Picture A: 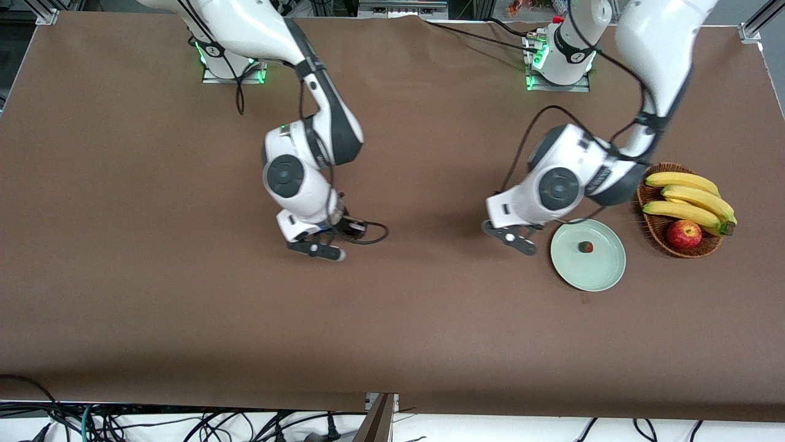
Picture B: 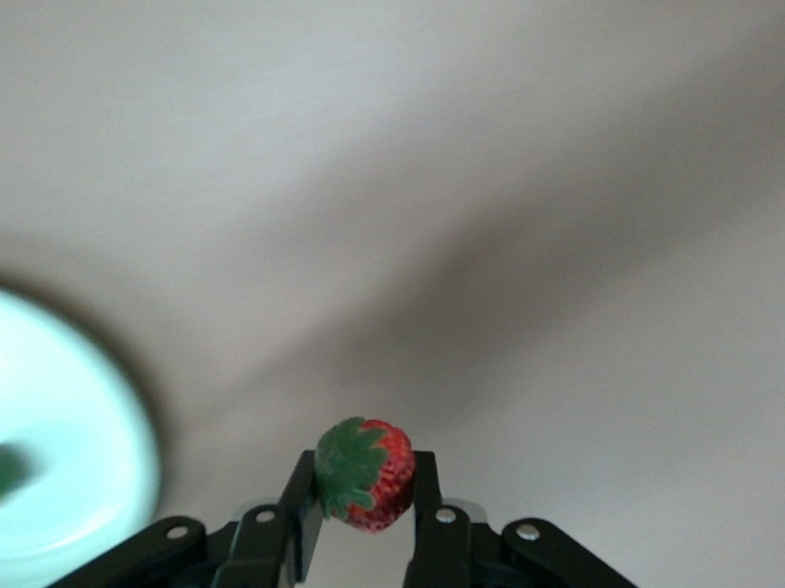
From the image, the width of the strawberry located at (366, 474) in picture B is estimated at 3cm.
